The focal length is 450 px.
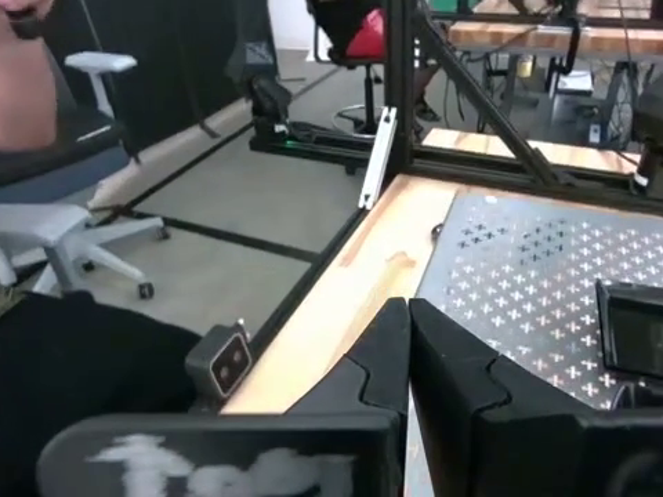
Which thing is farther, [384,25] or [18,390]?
[18,390]

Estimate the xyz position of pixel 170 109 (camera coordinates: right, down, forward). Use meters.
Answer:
(-1.011, -0.881, 2.942)

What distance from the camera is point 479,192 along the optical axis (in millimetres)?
639

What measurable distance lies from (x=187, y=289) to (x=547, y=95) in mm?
2312

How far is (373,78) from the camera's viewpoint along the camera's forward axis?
2499 mm

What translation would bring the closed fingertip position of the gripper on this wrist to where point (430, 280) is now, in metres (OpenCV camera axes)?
(0.041, 0.002, 0.169)

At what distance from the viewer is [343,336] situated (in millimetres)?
450

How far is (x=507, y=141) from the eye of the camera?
1.950 feet

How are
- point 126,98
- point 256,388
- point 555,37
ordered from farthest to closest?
point 126,98, point 555,37, point 256,388

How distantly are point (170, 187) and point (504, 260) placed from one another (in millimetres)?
2527

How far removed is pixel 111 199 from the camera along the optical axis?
251.7 centimetres

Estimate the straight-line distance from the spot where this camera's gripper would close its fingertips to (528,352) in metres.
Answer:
0.149

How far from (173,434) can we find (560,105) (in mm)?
2935

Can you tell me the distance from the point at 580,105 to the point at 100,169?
2.442 m

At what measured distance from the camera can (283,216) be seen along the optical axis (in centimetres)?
222.3

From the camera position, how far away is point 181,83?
2962mm

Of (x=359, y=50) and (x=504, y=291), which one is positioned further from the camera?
(x=359, y=50)

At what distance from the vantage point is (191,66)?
117.97 inches

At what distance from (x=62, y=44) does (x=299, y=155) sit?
2.073 metres

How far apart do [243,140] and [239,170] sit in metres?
0.443

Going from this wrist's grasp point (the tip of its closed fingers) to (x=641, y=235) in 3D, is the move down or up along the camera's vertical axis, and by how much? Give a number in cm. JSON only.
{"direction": "up", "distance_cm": 2.7}

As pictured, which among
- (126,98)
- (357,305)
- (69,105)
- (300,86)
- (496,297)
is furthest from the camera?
(300,86)

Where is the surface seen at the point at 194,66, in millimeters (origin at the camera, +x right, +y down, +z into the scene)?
(-891, -1190, 3020)

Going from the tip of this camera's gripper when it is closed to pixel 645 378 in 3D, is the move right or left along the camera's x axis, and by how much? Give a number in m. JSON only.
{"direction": "right", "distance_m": 0.126}

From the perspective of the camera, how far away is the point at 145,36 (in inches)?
104.08

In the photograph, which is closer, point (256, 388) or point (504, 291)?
point (504, 291)

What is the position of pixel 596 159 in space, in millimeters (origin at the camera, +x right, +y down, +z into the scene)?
(418, -141, 669)
